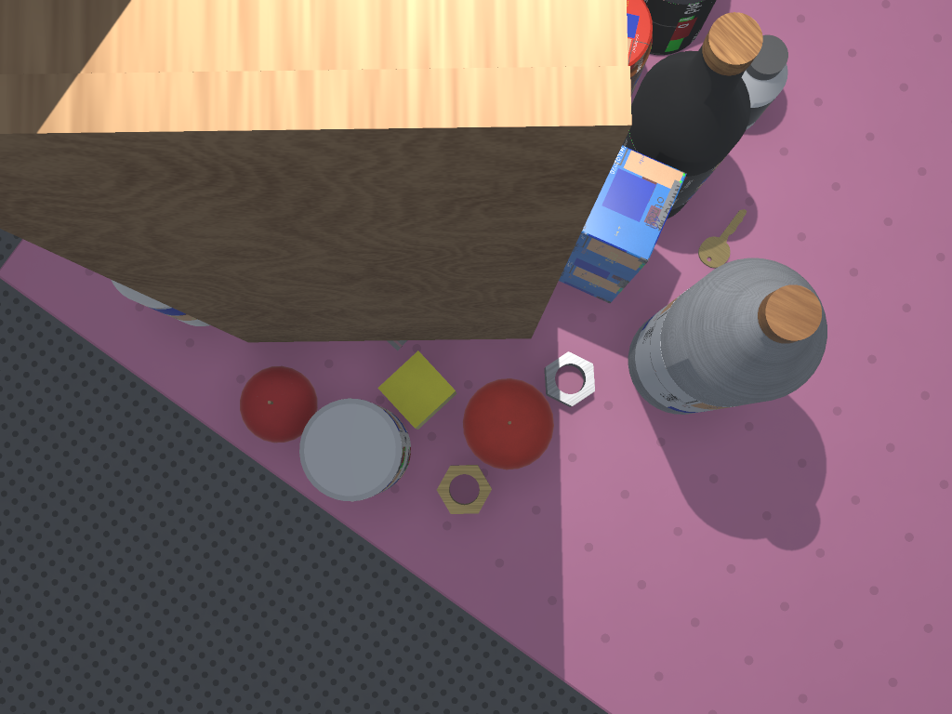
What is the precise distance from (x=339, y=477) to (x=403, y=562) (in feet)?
0.45

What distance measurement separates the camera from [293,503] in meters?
1.63

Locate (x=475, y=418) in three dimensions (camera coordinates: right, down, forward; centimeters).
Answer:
(0.0, 4.8, 80.3)

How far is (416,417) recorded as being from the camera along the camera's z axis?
81.7cm

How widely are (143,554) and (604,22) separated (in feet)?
4.90

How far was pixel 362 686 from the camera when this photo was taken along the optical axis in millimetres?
1605

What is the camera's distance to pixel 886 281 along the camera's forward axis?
0.87 meters

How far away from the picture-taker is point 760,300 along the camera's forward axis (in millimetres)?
573

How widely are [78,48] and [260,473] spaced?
4.534ft

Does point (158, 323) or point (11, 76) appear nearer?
point (11, 76)

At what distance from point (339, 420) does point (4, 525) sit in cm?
110.6

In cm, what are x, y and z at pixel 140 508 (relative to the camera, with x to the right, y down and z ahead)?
(-52.3, 23.6, 163.0)

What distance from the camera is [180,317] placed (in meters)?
0.81

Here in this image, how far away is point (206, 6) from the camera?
0.30m

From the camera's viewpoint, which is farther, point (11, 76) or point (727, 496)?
point (727, 496)

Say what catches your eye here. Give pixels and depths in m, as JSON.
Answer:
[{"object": "key", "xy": [720, 244], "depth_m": 0.869}, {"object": "cube", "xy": [417, 390], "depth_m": 0.819}]

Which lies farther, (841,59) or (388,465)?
(841,59)

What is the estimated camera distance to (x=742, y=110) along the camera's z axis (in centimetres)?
67.0
